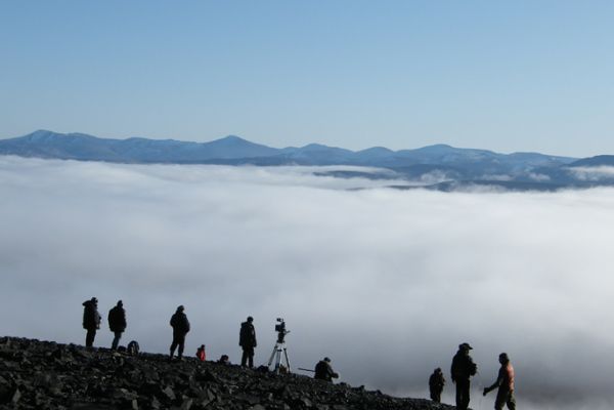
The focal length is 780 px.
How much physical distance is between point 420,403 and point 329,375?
14.4ft

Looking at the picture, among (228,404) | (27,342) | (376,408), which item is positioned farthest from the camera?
(27,342)

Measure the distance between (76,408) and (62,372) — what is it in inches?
140

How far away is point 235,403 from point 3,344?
270 inches

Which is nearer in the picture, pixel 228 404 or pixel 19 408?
pixel 19 408

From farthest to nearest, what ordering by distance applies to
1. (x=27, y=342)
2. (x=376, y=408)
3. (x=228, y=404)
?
(x=27, y=342)
(x=376, y=408)
(x=228, y=404)

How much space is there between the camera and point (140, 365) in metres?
17.9

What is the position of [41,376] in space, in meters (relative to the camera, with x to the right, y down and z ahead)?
(-4.96, 3.20, 14.56)

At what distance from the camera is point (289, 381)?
776 inches

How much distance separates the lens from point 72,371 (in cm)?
1631

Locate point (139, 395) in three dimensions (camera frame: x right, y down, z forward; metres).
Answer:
(-3.01, 3.41, 14.02)

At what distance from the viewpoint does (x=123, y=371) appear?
54.3 feet

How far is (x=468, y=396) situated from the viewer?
56.4 ft

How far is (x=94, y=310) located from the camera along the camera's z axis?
23.1m

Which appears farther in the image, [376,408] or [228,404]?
[376,408]

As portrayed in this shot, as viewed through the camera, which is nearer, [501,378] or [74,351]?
[501,378]

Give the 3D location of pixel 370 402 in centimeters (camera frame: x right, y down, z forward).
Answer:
(146, 451, 1786)

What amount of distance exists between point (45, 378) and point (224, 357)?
9802 millimetres

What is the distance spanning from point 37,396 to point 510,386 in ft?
30.7

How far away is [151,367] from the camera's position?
18016 millimetres

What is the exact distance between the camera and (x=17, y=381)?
13570 mm

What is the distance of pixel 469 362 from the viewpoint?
1669cm

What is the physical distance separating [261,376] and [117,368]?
4.31m
